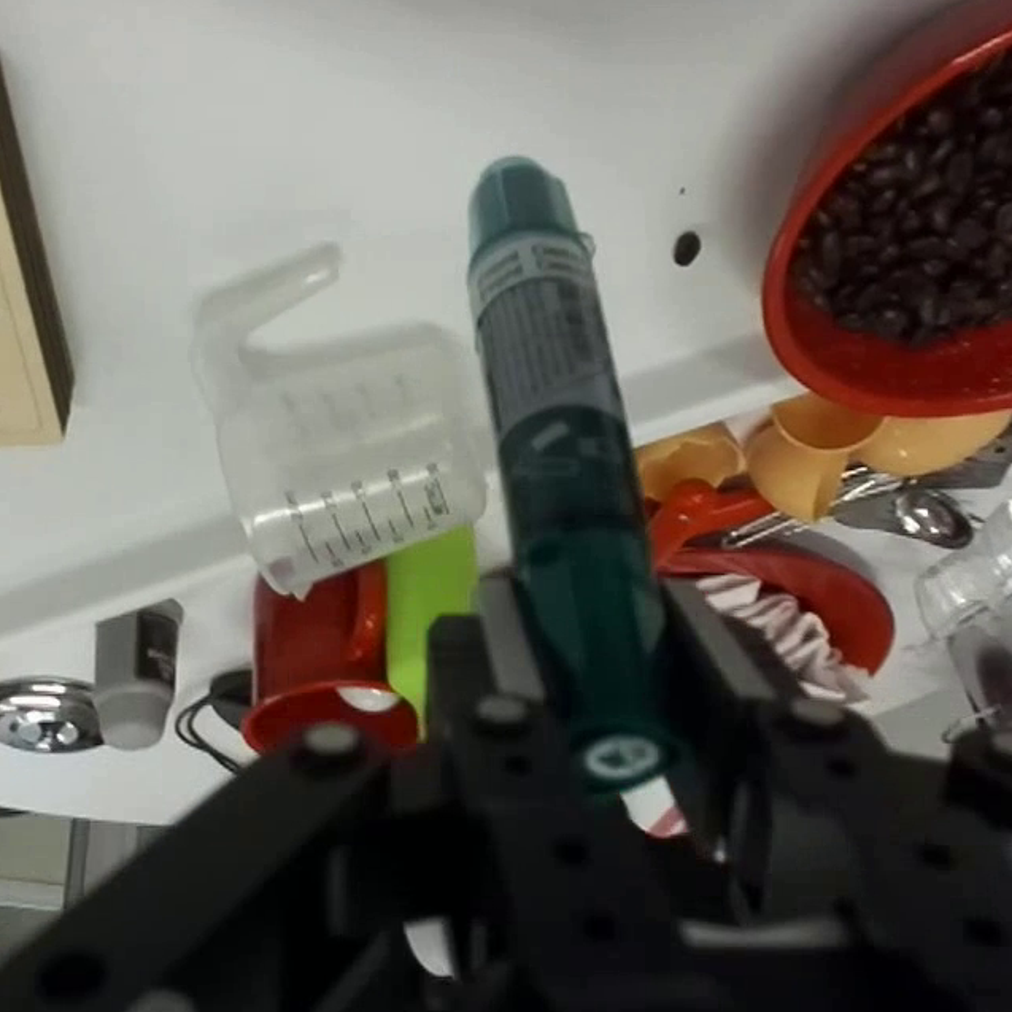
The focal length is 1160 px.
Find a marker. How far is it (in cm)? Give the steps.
Location: (552, 370)
Endpoints: (503, 485), (634, 461)
Apparent size = sqrt((634 - 503)^2 + (485 - 461)^2) = 133 px
Physical size ≈ 1.9 cm
Depth = focal length * physical size / apparent size = 1160 * 1.9 / 133 = 16.6 cm
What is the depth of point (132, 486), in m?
0.511
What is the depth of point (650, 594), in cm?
15.7
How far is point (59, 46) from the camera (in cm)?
34.3
